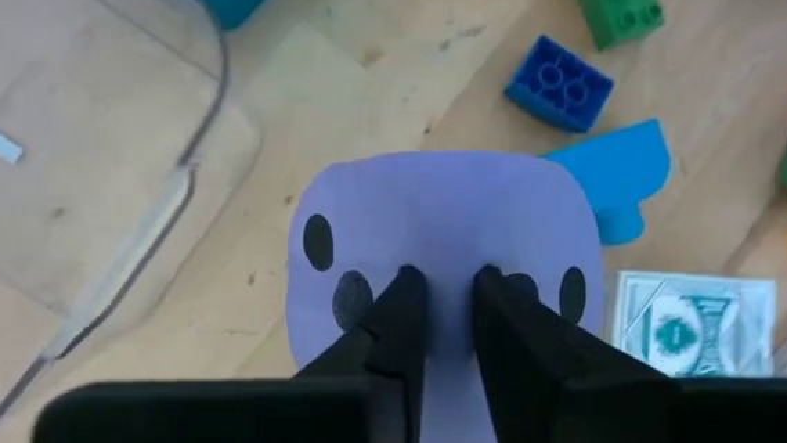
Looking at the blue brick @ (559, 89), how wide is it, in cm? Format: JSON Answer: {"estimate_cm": 4.8}
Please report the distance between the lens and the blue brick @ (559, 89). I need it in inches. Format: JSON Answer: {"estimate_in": 9.1}
